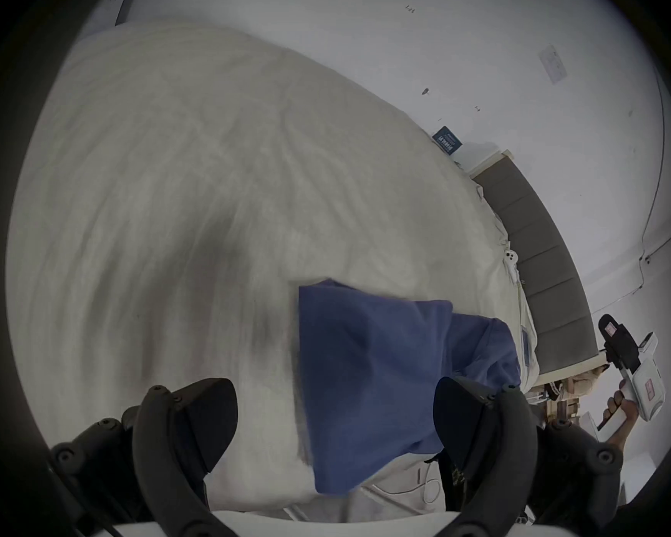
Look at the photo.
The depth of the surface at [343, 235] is 23 centimeters.
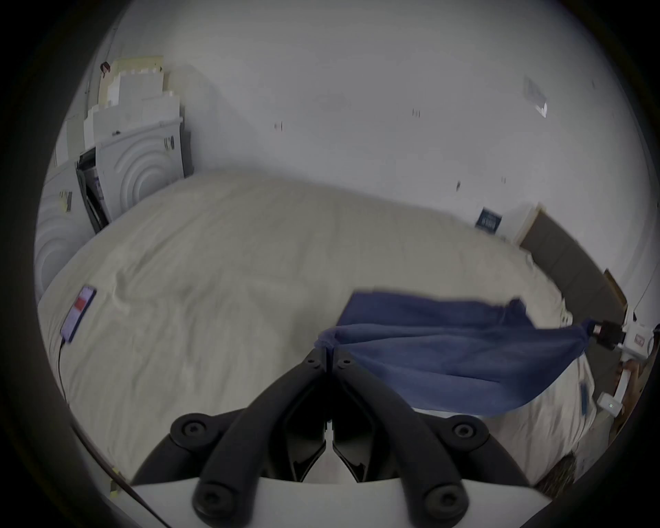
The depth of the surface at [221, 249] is 41 centimeters.
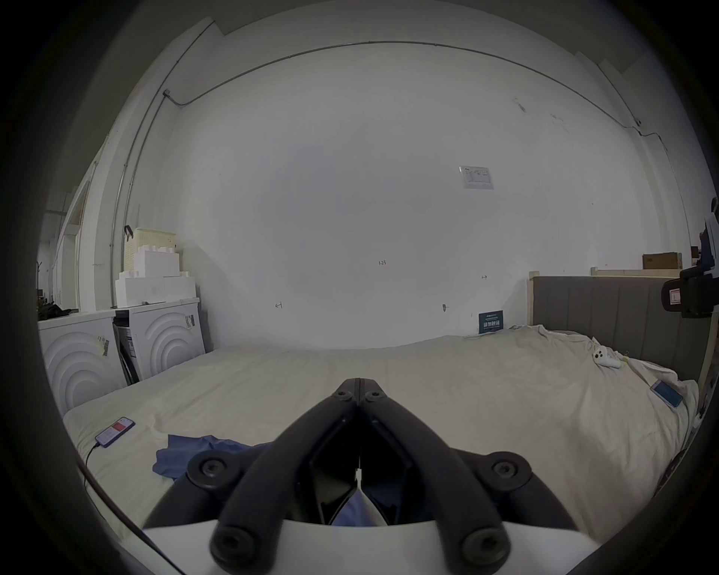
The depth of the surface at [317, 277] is 119 centimeters.
